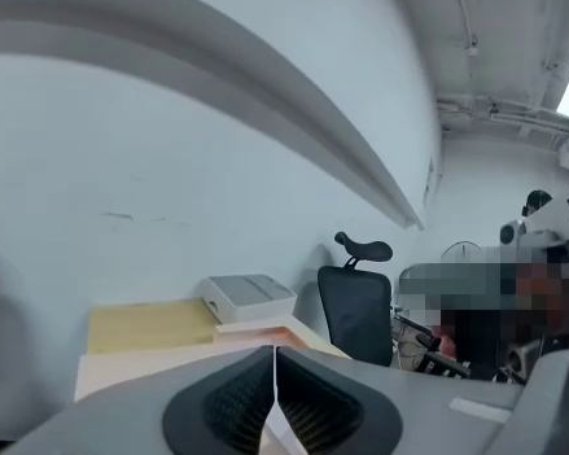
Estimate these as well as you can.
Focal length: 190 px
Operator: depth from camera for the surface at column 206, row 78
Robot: 485 mm.
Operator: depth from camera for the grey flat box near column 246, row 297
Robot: 547 mm.
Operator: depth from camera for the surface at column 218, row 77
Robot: 507 mm.
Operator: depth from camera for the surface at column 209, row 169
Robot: 560 mm.
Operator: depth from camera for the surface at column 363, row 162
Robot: 1102 mm.
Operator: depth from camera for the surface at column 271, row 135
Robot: 687 mm.
